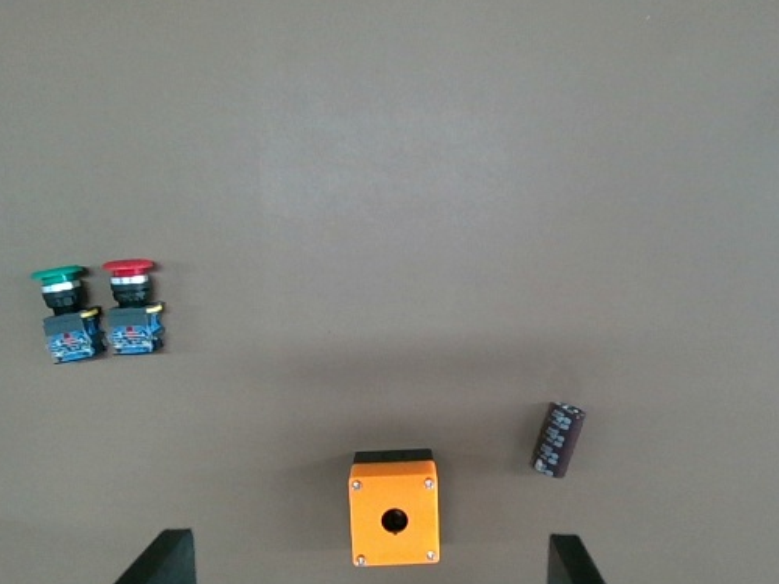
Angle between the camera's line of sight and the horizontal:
85°
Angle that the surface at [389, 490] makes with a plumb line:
87°
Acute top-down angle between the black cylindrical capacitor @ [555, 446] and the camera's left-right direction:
73°
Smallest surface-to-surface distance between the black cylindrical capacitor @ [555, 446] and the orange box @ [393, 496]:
9.1 centimetres
